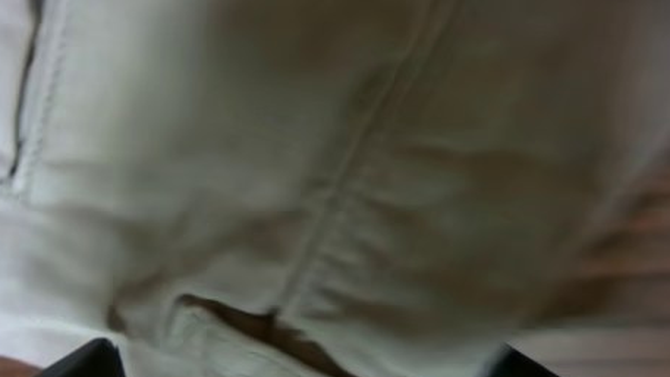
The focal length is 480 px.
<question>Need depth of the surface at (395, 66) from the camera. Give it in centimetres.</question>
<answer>8.3 cm</answer>
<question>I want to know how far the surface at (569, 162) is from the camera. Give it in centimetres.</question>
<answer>8.4 cm</answer>
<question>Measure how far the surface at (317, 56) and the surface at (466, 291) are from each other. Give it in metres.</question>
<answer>0.055 m</answer>
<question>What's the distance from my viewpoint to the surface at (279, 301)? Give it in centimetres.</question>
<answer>10.8 cm</answer>
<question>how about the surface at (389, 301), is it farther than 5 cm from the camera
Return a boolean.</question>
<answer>true</answer>
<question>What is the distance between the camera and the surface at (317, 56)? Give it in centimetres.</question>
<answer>8.4 cm</answer>
